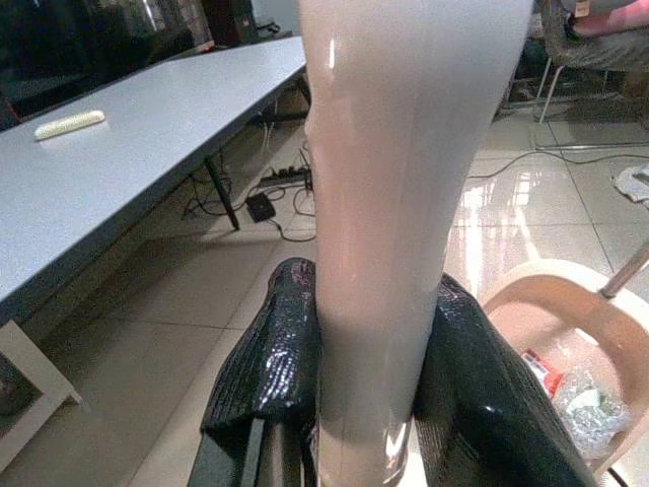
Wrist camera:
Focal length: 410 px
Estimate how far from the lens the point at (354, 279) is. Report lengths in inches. 2.5 inches
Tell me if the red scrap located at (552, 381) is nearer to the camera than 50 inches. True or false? True
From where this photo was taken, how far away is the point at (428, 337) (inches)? 2.8 inches
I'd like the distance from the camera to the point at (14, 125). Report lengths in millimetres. 1044 millimetres
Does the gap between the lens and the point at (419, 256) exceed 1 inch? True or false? True
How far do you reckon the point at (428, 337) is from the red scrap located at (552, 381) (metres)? 0.580 metres
